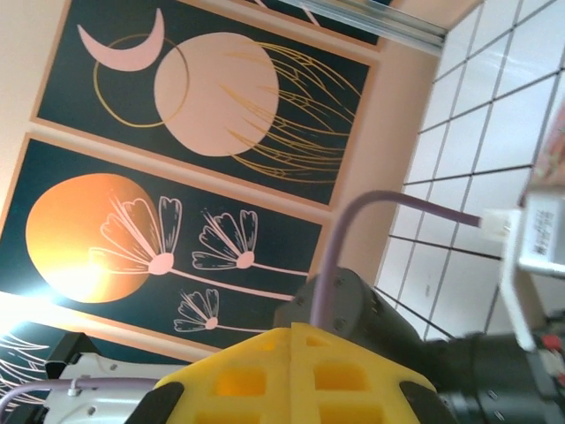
**What's the camera's distance to the spot at 244,152?**
Roughly 71.4 centimetres.

**Give me the range from the camera to the spot at 149,71.**
About 69.2 centimetres from the camera.

**Where along the depth axis is the spot at 310,405, counting from the camera?**
It's roughly 5.6 centimetres from the lens.

**Can you measure the spot at 256,190 to the spot at 149,71?**
I'd say 31.9 centimetres.

**How far from the spot at 46,122 is the spot at 310,405?**
Best guess: 80.7 centimetres.

**Does the gap between the lens and the spot at 46,122 exceed 30 centimetres?**
Yes.

